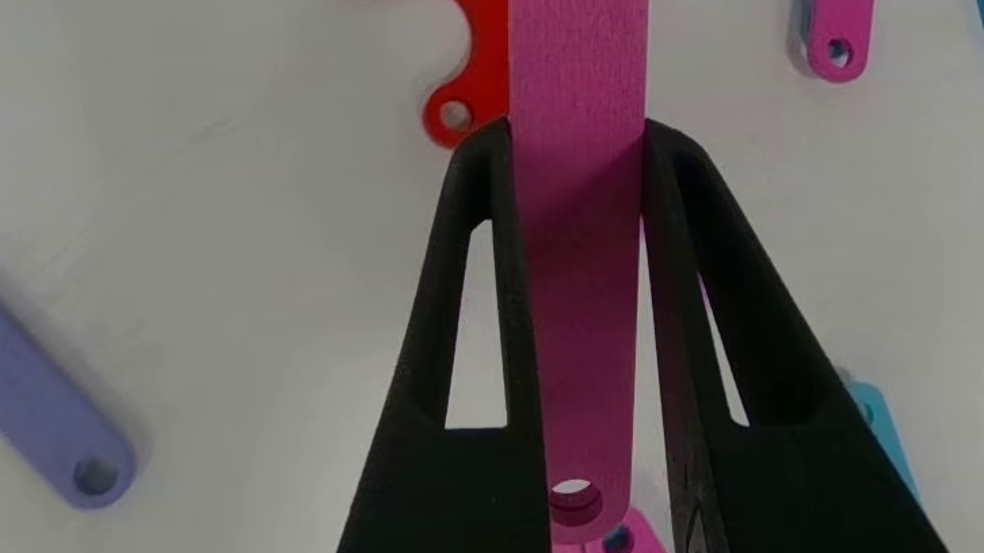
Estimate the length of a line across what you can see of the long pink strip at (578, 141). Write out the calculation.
Actual size ≈ 1.8 cm
Edge pixels: (512, 143), (642, 141)
Size in the image = √((642 − 512)² + (143 − 141)²) = 130 px
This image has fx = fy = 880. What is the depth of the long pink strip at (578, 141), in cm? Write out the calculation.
Distance = focal length × actual size / size in the image = 880 × 1.8 / 130 = 12.2 cm
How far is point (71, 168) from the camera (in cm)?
22.3
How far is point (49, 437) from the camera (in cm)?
20.9
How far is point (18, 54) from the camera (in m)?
0.22
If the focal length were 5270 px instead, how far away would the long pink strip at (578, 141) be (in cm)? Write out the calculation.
Distance = focal length × actual size / size in the image = 5270 × 1.8 / 130 = 73.0 cm
